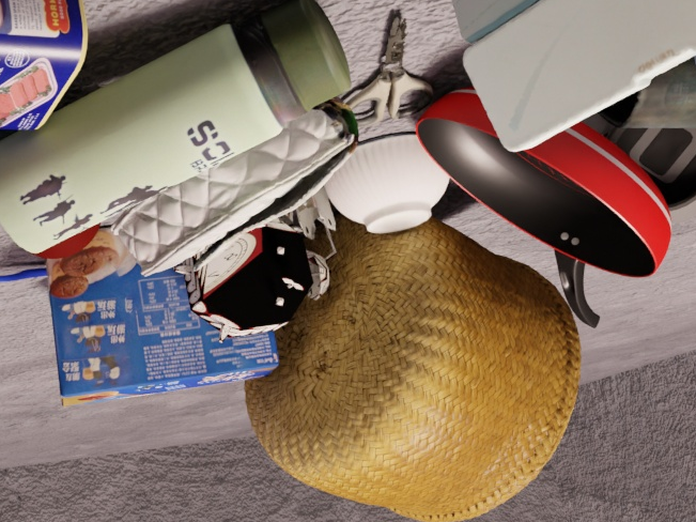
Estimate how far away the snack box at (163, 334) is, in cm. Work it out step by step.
Edges: (53, 337), (274, 337)
Actual size ≈ 21.2 cm
Size in pixels = 274 - 53 = 221 px
Focal length ≈ 980 px
Distance = focal length × actual size / size in pixels = 980 × 21.2 / 221 = 94.0 cm
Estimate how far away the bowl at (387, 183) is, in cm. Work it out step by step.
Edges: (417, 135), (348, 219)
Actual size ≈ 9.8 cm
Size in pixels = √((417 - 348)² + (219 - 135)²) = 109 px
Distance = focal length × actual size / size in pixels = 980 × 9.8 / 109 = 88.1 cm
